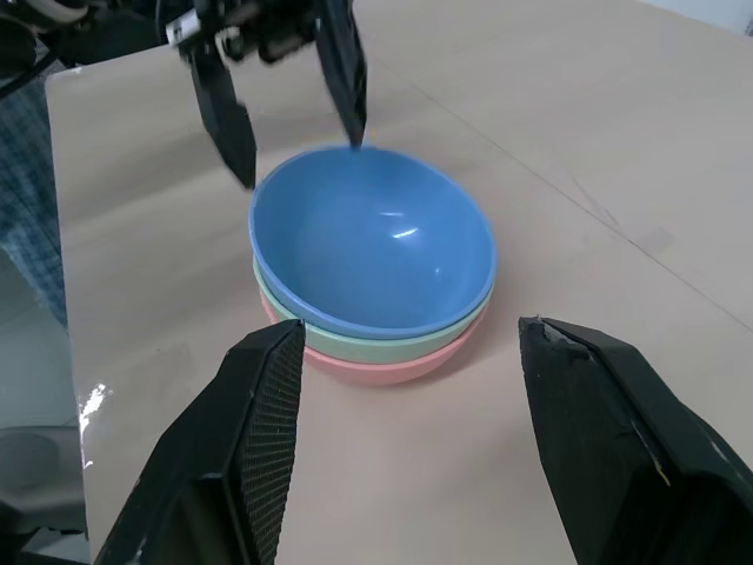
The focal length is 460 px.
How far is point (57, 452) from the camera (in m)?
0.429
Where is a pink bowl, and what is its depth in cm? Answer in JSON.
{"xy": [361, 373], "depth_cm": 23.4}
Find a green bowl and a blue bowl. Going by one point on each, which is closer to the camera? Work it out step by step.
Green bowl: pixel (378, 352), depth: about 22.0 cm
Blue bowl: pixel (372, 246), depth: about 30.2 cm
Compare the depths: 22.0 < 30.2
Closer to the camera: green bowl
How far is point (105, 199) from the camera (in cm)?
41.8
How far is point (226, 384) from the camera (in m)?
0.070
